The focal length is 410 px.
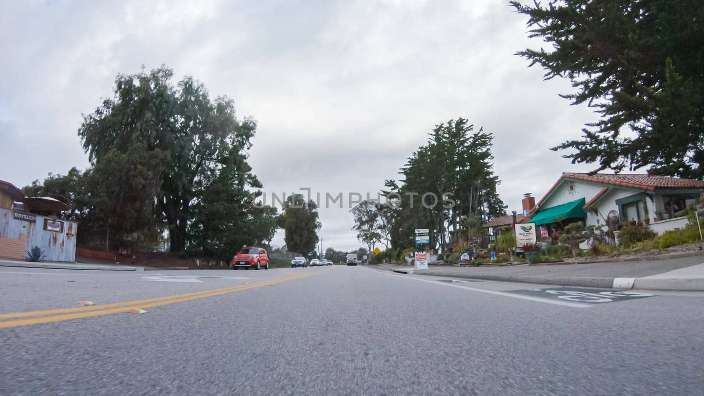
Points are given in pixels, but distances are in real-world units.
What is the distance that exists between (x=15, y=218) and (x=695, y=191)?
3108 centimetres

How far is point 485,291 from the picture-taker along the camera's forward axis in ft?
23.3

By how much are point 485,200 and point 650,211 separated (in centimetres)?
3730

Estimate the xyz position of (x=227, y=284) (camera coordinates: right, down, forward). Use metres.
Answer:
(-2.37, 1.65, 7.85)

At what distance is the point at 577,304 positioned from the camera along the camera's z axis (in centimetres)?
470

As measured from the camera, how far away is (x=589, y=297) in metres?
5.41

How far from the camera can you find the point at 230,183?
35906 mm

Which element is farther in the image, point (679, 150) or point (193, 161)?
point (193, 161)

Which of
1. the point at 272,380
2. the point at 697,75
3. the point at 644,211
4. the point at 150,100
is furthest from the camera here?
the point at 150,100

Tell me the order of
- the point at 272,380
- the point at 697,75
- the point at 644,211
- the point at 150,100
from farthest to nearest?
the point at 150,100 > the point at 644,211 > the point at 697,75 > the point at 272,380

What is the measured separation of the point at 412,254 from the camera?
44.7m

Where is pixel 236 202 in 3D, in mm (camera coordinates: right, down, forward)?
(-10179, 409, 36500)

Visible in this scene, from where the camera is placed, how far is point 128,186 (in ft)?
91.4

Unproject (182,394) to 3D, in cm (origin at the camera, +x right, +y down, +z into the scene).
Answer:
(-65, 75, 158)

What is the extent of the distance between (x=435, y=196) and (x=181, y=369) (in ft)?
142

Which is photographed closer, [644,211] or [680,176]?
[680,176]

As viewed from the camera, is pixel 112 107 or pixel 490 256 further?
pixel 112 107

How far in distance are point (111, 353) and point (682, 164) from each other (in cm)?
1367

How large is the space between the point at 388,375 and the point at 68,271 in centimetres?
1394

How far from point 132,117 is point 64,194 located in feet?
23.8

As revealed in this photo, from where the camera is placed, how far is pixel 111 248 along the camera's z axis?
28812 millimetres

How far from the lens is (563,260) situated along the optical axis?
13953 millimetres

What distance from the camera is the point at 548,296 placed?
19.1 feet
